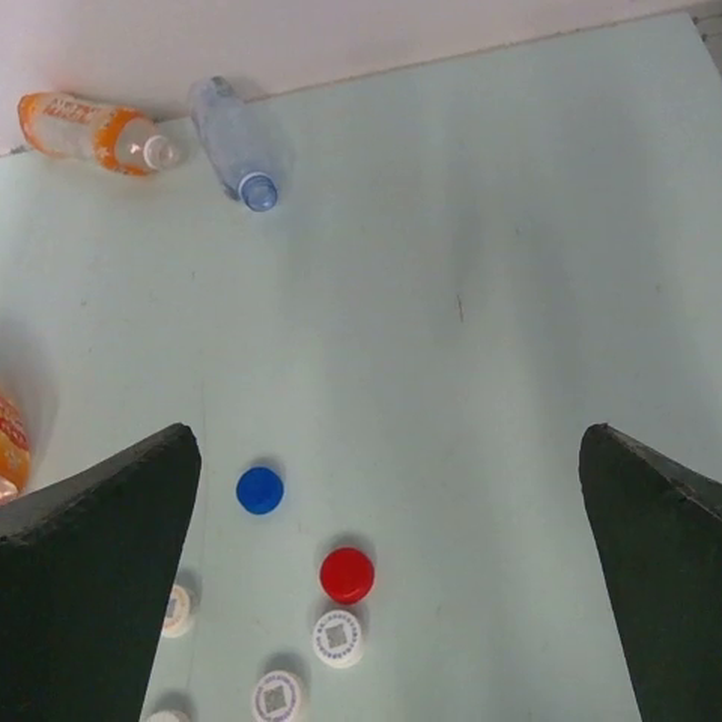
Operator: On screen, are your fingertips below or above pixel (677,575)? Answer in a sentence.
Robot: In the picture, the fingertips are above pixel (677,575).
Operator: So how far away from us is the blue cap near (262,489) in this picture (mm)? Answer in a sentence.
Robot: The image puts the blue cap near (262,489) at a depth of 426 millimeters.
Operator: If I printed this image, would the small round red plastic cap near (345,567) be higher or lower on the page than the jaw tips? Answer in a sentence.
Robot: The small round red plastic cap near (345,567) is lower in the image.
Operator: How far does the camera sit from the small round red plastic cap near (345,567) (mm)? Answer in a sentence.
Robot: The small round red plastic cap near (345,567) has a depth from the camera of 386 millimeters.
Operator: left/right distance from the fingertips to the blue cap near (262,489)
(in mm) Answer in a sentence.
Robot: The lateral move that lines the hand up with the blue cap near (262,489) is 83 millimeters to the left.
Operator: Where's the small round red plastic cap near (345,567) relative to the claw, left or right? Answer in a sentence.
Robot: Aligning the TCP with the small round red plastic cap near (345,567) requires a shift to the left.
